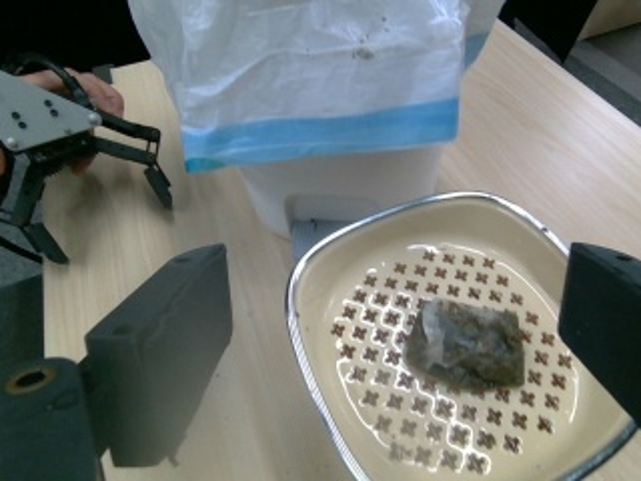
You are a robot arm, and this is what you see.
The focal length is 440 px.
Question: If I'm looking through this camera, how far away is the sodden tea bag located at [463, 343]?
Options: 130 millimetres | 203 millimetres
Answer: 203 millimetres

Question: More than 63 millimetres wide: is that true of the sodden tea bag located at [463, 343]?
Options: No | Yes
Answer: No

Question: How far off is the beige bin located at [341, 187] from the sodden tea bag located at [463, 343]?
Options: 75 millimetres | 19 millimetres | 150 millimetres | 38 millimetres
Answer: 150 millimetres

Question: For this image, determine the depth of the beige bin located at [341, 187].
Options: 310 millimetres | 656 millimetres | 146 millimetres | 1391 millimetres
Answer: 310 millimetres

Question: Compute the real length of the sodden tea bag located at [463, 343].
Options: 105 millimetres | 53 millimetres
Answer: 53 millimetres

